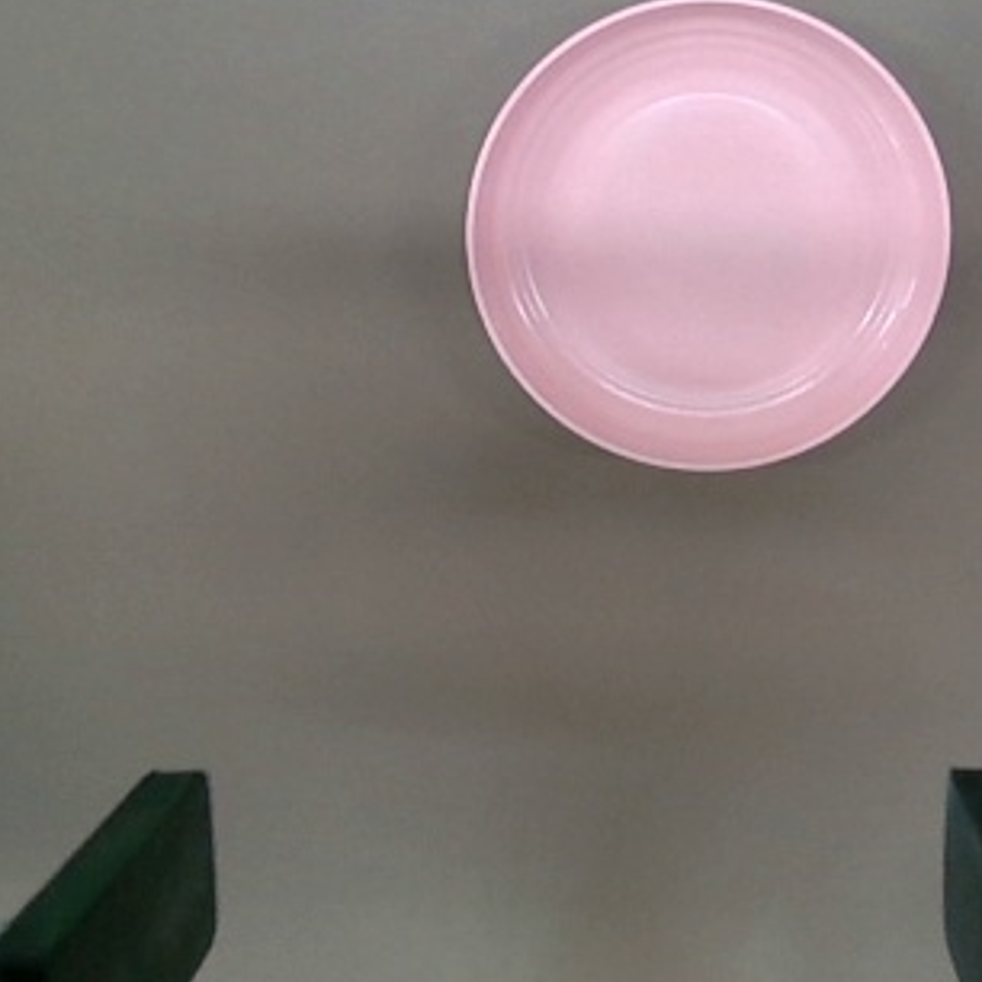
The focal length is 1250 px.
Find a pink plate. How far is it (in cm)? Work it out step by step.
Position in the image: (710, 210)
Opposite edges: (470, 234), (948, 234)
Size in the image = 948 − 470 = 478 px
Real size ≈ 19.7 cm
Distance = focal length × real size / size in the image = 1250 × 19.7 / 478 = 51.5 cm
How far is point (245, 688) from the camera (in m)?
0.596
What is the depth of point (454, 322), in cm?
54.6
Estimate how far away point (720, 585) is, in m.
0.578
